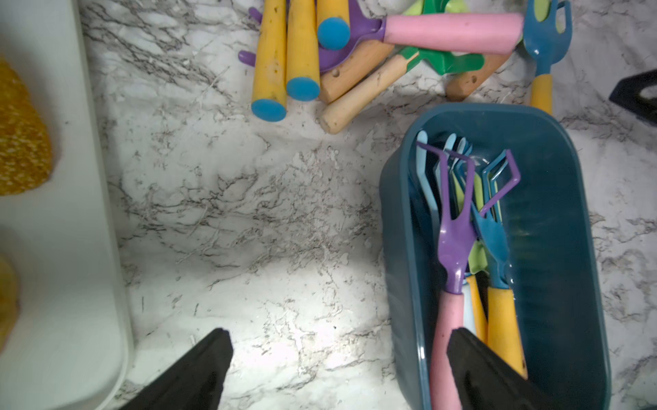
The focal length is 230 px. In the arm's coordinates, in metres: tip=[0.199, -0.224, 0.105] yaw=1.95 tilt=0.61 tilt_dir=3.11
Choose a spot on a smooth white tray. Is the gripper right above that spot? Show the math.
Smooth white tray: pixel (65, 356)
Where the gripper would land: (303, 284)
Offset right in the image ≈ -0.155 m
Offset up in the image ≈ -0.033 m
Image right, in the arm's axes = (cos(yaw), sin(yaw)) = (cos(1.95), sin(1.95)) = (-0.370, 0.929)
Image up, in the arm's axes = (-sin(yaw), cos(yaw)) = (-0.929, -0.370)
Move = offset right × image right + offset up × image up = -0.155 × (-0.370, 0.929) + (-0.033) × (-0.929, -0.370) = (0.088, -0.132) m
Goal = tip + move = (0.199, -0.224) + (0.088, -0.132) = (0.287, -0.356) m
Distance to move = √(0.088² + (-0.132)²) = 0.159 m
Lined up (within 0.02 m)? 0.159 ≥ 0.02, so no
